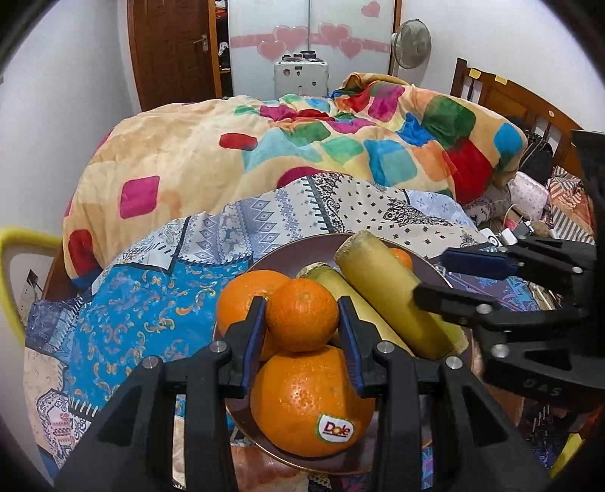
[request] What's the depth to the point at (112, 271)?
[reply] about 245 millimeters
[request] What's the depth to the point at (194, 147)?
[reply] about 410 millimeters
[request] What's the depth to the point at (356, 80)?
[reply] about 776 millimeters
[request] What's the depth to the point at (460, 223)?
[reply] about 420 millimeters
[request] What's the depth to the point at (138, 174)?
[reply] about 362 millimeters
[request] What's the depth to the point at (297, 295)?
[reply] about 105 millimeters
